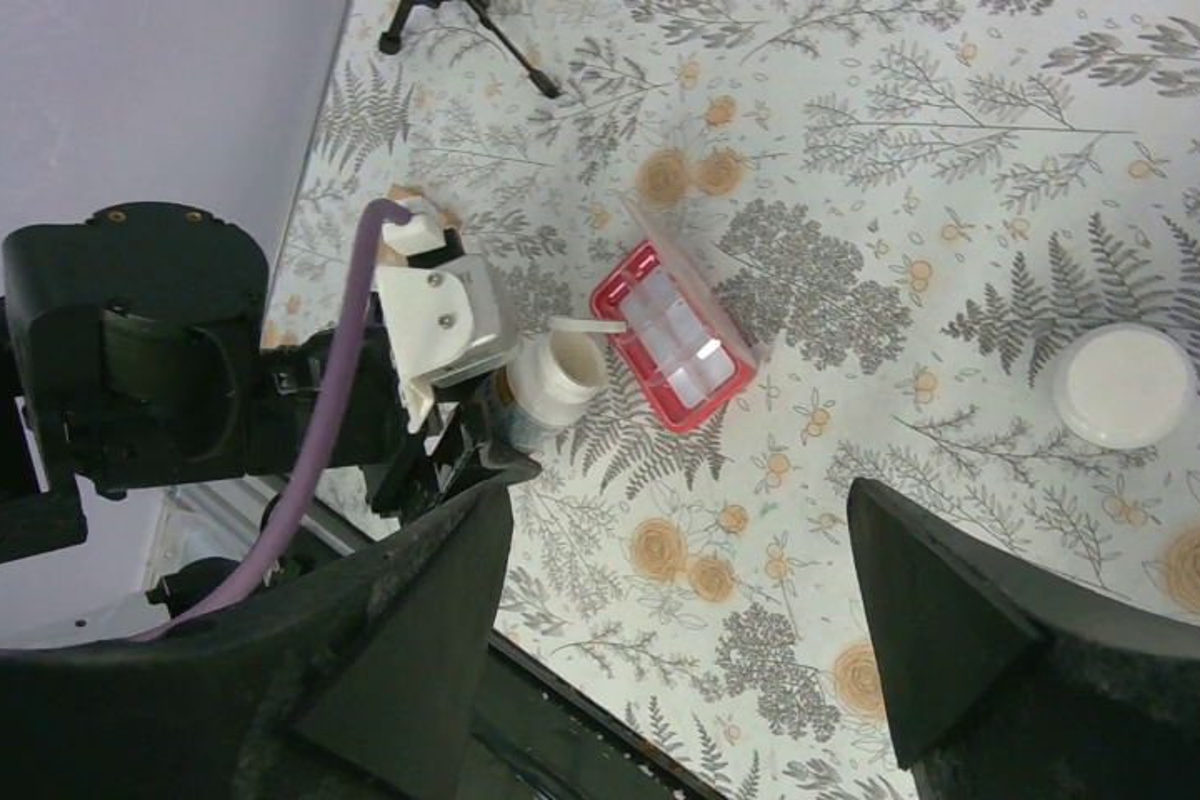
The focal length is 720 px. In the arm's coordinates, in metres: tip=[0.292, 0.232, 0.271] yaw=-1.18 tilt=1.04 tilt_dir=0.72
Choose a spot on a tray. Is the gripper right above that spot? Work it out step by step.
Tray: at (675, 342)
Spot straight below the gripper: (930, 477)
Error right in the picture ≈ -0.149 m
Error up in the picture ≈ 0.084 m
Picture right, in the arm's axes = (cos(yaw), sin(yaw)) = (cos(-1.18), sin(-1.18)) = (0.381, -0.925)
Picture up, in the arm's axes = (-sin(yaw), cos(yaw)) = (0.925, 0.381)
Move = error right * picture right + error up * picture up = -0.149 * (0.381, -0.925) + 0.084 * (0.925, 0.381) = (0.021, 0.170) m
Goal = tip + move = (0.292, 0.232) + (0.021, 0.170) = (0.313, 0.402) m
Length of the move = sqrt(0.021^2 + 0.170^2) = 0.171 m
Lined up (within 0.02 m)? 0.171 >= 0.02, so no
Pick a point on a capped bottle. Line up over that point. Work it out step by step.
Capped bottle: at (1124, 389)
Spot straight below the gripper: (930, 477)
Error right in the picture ≈ 0.087 m
Error up in the picture ≈ 0.033 m
Picture right, in the arm's axes = (cos(yaw), sin(yaw)) = (cos(-1.18), sin(-1.18)) = (0.381, -0.925)
Picture up, in the arm's axes = (-sin(yaw), cos(yaw)) = (0.925, 0.381)
Move = error right * picture right + error up * picture up = 0.087 * (0.381, -0.925) + 0.033 * (0.925, 0.381) = (0.064, -0.068) m
Goal = tip + move = (0.292, 0.232) + (0.064, -0.068) = (0.356, 0.164) m
Length of the move = sqrt(0.064^2 + (-0.068)^2) = 0.093 m
Lined up before the move (within 0.02 m)? 0.093 >= 0.02, so no
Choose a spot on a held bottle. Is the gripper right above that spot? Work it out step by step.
Held bottle: at (557, 375)
Spot straight below the gripper: (930, 477)
Error right in the picture ≈ -0.160 m
Error up in the picture ≈ 0.053 m
Picture right, in the arm's axes = (cos(yaw), sin(yaw)) = (cos(-1.18), sin(-1.18)) = (0.381, -0.925)
Picture up, in the arm's axes = (-sin(yaw), cos(yaw)) = (0.925, 0.381)
Move = error right * picture right + error up * picture up = -0.160 * (0.381, -0.925) + 0.053 * (0.925, 0.381) = (-0.012, 0.168) m
Goal = tip + move = (0.292, 0.232) + (-0.012, 0.168) = (0.280, 0.400) m
Length of the move = sqrt((-0.012)^2 + 0.168^2) = 0.168 m
Lined up (within 0.02 m)? 0.168 >= 0.02, so no
